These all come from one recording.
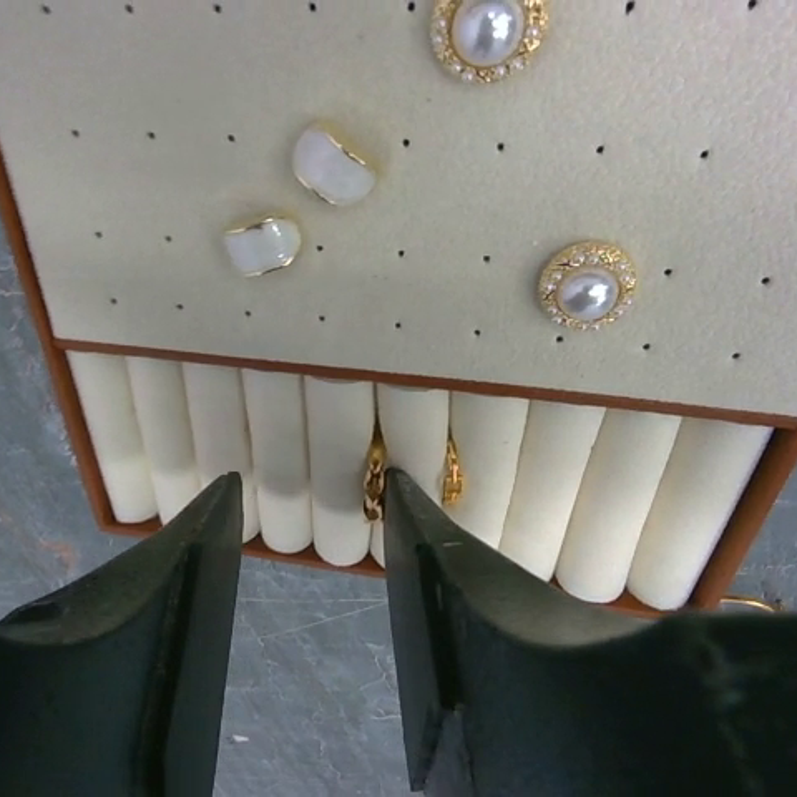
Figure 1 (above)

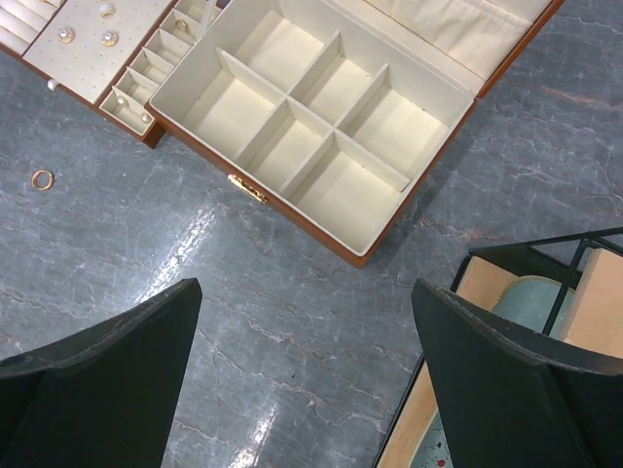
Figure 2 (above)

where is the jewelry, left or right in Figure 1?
right

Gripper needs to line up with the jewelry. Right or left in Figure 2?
left

